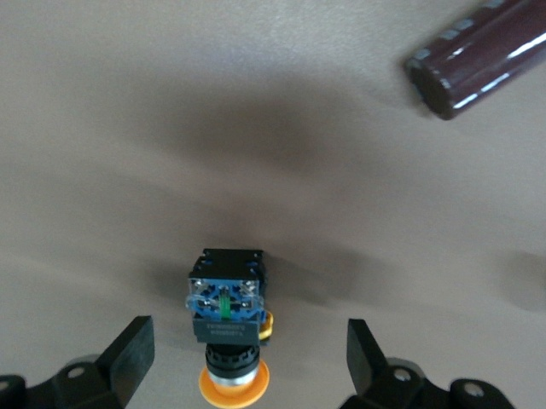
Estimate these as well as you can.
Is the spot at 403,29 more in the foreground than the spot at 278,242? yes
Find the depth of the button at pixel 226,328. Roughly 160 mm from the viewpoint.
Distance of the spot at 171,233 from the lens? Depth: 174 mm.
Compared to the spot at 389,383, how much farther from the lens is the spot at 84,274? Roughly 86 mm farther from the camera.
